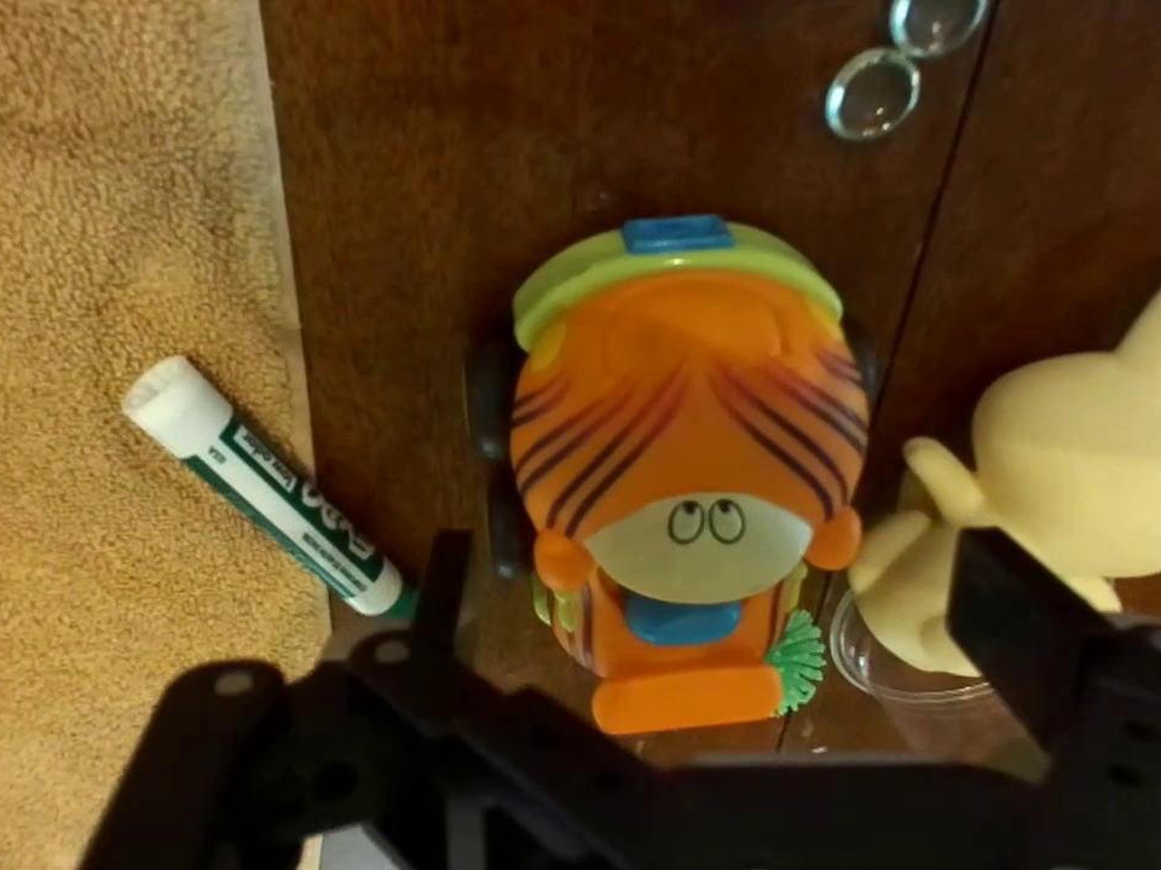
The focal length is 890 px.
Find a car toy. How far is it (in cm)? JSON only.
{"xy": [686, 424], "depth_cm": 17.0}
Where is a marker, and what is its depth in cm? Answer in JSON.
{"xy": [269, 483], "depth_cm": 22.2}
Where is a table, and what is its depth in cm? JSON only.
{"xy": [403, 181], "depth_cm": 18.9}
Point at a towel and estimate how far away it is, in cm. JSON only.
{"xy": [75, 267], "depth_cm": 19.6}
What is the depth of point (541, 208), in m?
0.196
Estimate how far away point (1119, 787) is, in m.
0.084
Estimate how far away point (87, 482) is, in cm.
23.4
